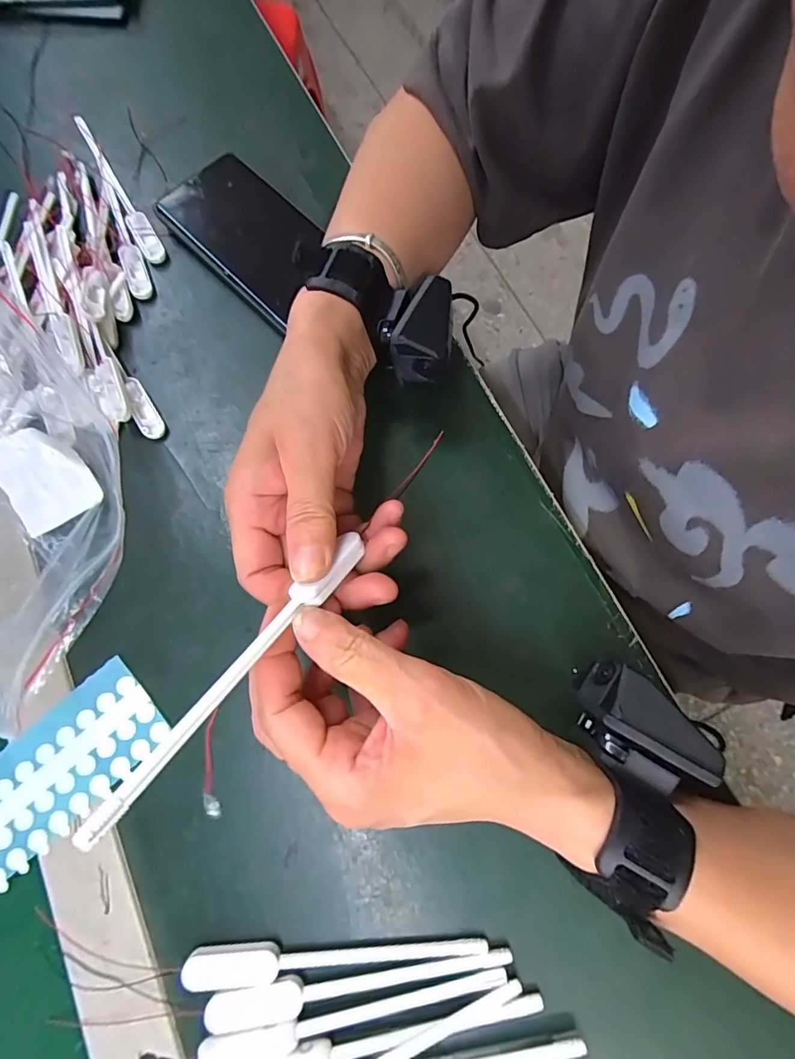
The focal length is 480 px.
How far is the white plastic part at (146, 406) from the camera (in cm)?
30.8
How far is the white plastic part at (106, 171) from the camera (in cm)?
35.5
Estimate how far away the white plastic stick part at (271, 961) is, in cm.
23.2
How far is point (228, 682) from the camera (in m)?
0.178
